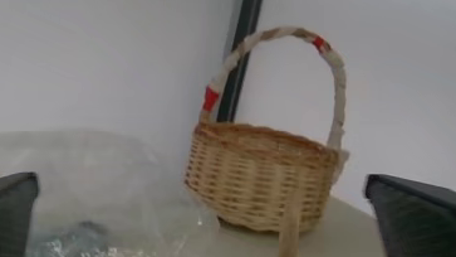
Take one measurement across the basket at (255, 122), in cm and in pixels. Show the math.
Physical size ~ 20.1 cm
Edges: (202, 107), (341, 148)
Apparent size = sqrt((341 - 202)**2 + (148 - 107)**2) = 145 px
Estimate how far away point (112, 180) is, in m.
0.471
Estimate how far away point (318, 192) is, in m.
0.636
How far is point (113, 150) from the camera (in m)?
0.492
